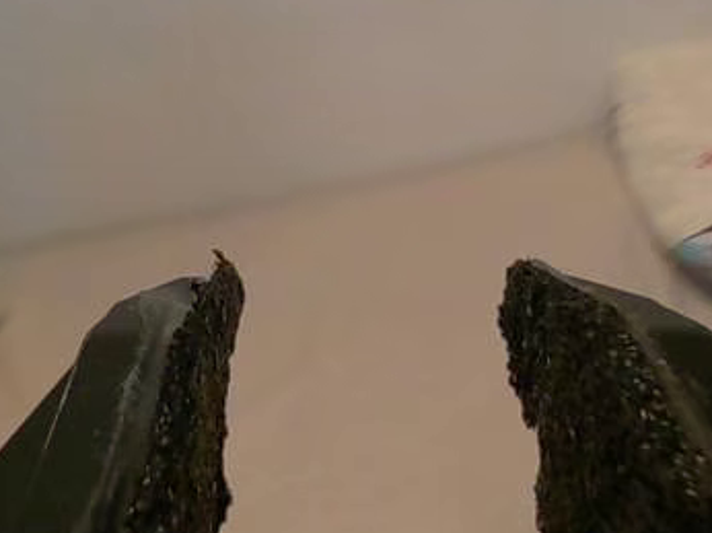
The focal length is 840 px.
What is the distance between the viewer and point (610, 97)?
1009 mm

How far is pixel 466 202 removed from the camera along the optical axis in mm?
949

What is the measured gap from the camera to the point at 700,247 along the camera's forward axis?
711mm

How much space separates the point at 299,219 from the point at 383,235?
0.433 feet

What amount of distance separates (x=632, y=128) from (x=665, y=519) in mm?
921

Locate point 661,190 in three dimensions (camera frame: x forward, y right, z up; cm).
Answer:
(82.6, 29.2, 7.4)

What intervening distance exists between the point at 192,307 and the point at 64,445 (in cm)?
2.2

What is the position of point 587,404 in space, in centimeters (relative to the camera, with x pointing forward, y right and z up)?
(8.5, 2.3, -1.4)

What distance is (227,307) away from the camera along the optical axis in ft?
0.334

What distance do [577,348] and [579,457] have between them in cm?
1.1

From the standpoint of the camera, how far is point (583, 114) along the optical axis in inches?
40.60

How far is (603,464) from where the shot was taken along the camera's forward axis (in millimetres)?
80

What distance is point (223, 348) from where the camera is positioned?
0.323 feet

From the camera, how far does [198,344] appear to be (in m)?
0.086

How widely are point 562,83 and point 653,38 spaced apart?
111mm

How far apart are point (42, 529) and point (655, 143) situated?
90.8 cm

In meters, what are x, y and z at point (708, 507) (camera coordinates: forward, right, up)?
(0.065, 0.026, -0.018)

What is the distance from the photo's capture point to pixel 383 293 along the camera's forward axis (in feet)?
2.738
